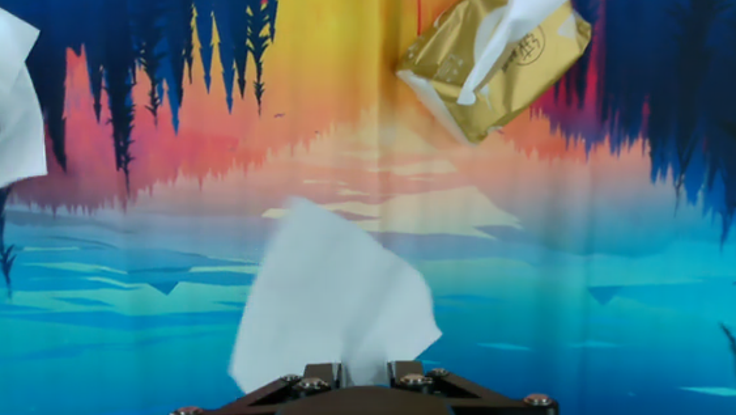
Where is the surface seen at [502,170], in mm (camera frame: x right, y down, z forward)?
(119, -32, 524)

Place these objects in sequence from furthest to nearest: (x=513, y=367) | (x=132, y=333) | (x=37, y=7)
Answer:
(x=513, y=367), (x=132, y=333), (x=37, y=7)

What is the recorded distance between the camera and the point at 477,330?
1.802ft

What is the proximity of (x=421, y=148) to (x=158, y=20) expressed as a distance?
0.24 meters

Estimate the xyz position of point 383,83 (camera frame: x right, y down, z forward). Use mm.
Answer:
(13, -104, 496)

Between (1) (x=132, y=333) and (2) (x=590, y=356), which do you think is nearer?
(1) (x=132, y=333)

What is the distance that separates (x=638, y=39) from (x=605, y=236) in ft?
0.57

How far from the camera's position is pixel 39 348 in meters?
0.51

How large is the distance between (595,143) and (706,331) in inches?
8.79

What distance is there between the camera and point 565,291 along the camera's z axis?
551 mm

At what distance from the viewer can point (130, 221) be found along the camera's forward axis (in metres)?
0.50

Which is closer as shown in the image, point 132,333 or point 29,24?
point 29,24

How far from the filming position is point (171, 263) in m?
0.51

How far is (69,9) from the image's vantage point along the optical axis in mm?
464

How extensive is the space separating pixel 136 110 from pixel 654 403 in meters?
0.55

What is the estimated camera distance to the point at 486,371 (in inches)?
21.96

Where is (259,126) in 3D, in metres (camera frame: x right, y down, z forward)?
(-0.091, -0.068, 0.495)

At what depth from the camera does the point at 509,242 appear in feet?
1.76

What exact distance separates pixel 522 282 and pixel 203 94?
326 mm

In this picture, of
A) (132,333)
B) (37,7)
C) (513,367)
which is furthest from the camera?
(513,367)

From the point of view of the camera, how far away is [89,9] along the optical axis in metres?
0.47

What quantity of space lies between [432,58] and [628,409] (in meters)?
0.39

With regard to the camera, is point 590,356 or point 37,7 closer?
point 37,7
